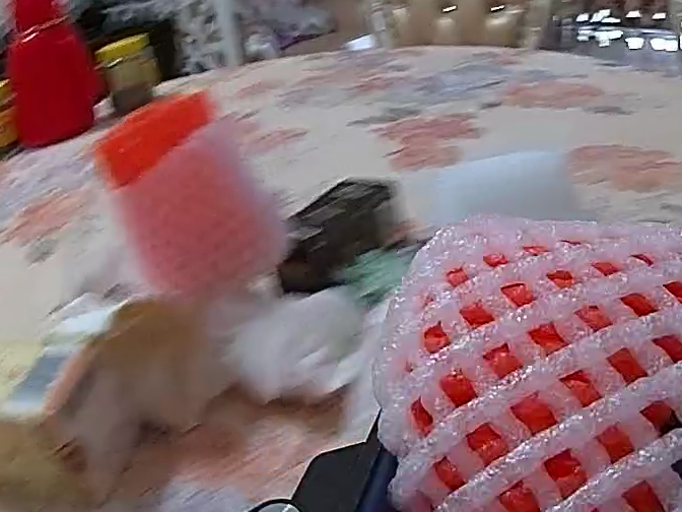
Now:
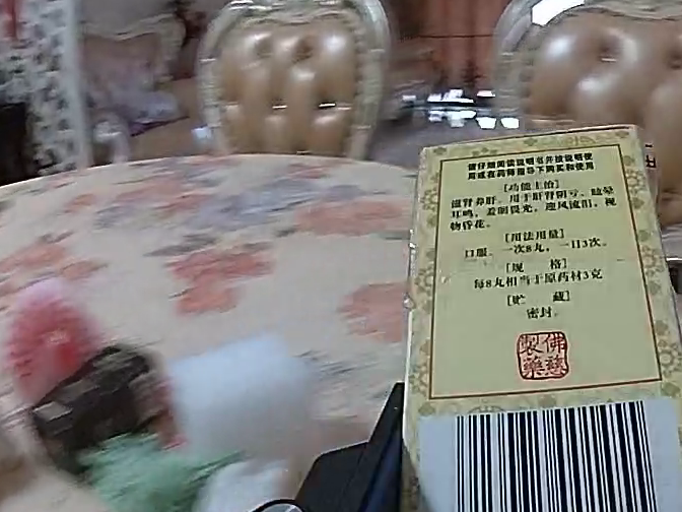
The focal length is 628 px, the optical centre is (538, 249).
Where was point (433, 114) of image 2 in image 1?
[582, 33]
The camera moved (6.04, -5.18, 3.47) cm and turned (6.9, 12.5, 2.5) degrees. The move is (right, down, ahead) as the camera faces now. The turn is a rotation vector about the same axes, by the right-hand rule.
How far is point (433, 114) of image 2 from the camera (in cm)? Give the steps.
In image 1: (582, 33)
Lens distortion: too large to triangulate
Estimated depth ≈ 508.8 cm
